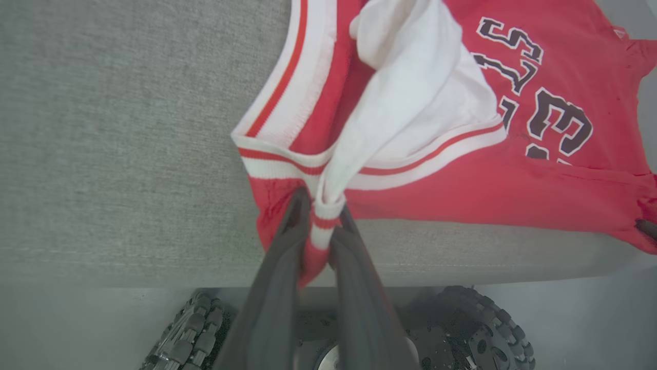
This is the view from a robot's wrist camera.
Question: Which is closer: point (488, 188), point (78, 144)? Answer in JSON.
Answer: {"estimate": "point (78, 144)"}

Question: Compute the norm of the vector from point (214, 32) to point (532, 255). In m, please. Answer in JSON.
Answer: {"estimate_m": 0.326}

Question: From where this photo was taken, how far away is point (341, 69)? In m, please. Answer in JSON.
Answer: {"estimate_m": 0.137}

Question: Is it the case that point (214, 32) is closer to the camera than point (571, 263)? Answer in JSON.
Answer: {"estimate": true}

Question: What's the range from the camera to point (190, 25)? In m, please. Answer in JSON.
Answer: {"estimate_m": 0.121}

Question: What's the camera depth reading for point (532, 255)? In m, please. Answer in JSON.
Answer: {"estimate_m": 0.244}

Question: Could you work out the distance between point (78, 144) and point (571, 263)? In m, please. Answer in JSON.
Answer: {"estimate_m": 0.439}

